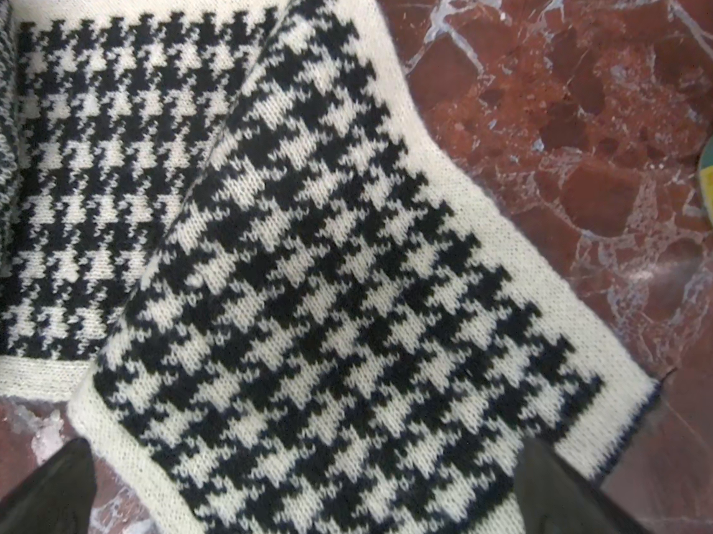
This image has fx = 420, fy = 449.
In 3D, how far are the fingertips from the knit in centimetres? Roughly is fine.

16

